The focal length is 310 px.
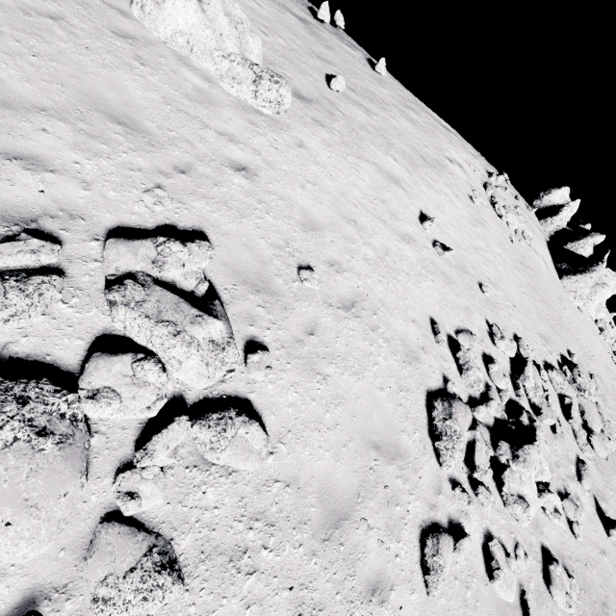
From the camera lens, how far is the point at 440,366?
27.4 ft

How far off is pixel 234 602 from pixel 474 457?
581 centimetres

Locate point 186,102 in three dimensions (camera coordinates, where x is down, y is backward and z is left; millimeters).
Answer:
(-4887, -7324, 2895)

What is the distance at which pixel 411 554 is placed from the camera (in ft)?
17.3

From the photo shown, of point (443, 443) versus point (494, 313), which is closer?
point (443, 443)

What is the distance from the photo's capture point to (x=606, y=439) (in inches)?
501

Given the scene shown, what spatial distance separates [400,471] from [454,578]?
1.99m

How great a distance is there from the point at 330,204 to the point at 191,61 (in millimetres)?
5310

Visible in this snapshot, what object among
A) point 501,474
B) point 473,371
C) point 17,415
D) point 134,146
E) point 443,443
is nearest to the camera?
point 17,415

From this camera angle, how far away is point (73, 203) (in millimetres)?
4684

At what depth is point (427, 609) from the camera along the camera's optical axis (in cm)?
500

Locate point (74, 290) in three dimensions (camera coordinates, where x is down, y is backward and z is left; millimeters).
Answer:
(-240, -4148, 3144)

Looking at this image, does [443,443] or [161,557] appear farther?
[443,443]

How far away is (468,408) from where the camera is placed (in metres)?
7.85

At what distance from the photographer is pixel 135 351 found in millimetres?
4090

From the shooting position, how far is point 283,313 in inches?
238

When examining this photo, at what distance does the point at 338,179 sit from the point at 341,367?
242 inches

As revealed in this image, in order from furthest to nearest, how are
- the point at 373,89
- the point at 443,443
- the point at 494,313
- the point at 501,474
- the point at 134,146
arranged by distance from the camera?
1. the point at 373,89
2. the point at 494,313
3. the point at 501,474
4. the point at 443,443
5. the point at 134,146

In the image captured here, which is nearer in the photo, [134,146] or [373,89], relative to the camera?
[134,146]

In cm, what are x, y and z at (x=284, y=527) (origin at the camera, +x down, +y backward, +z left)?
(307, -429, 33)

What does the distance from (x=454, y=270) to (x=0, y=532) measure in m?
12.4

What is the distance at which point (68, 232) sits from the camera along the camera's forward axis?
4.45 m

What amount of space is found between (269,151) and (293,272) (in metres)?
3.87
